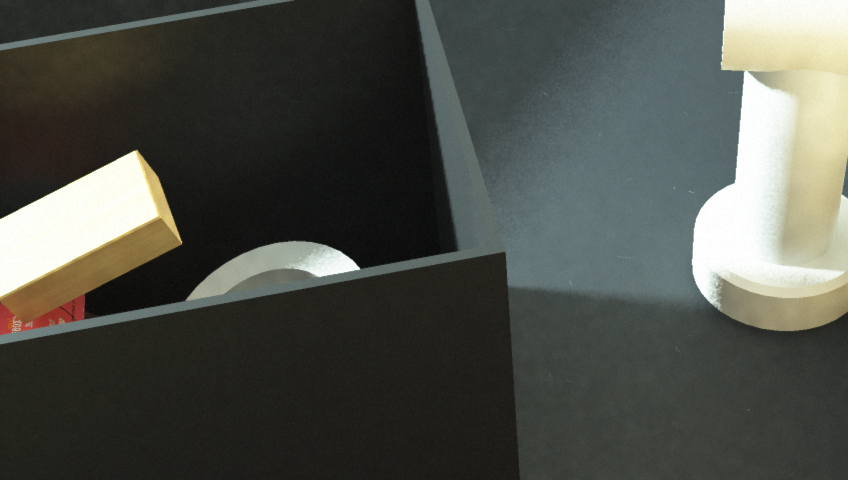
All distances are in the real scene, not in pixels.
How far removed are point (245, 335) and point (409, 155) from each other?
234mm

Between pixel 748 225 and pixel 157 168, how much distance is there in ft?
1.058

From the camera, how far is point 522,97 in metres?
1.018

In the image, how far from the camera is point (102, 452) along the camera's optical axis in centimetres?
64.8

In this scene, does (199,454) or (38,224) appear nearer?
(199,454)

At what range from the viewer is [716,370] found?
2.747ft

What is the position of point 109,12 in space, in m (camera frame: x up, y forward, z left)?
(0.149, 0.995, 0.206)

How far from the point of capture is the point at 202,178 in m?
0.808

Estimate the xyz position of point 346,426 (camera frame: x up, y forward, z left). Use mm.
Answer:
(-82, 664, 34)

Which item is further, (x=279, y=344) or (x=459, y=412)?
(x=459, y=412)

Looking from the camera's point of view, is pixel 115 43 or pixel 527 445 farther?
pixel 527 445

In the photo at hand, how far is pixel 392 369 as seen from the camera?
0.644 meters

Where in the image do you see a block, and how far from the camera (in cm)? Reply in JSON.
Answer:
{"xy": [83, 237], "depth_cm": 69.1}

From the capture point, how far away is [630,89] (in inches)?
39.95

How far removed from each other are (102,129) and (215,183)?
70 mm

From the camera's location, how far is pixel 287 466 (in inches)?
26.62

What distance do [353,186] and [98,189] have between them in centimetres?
17.0

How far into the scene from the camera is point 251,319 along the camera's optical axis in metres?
0.608
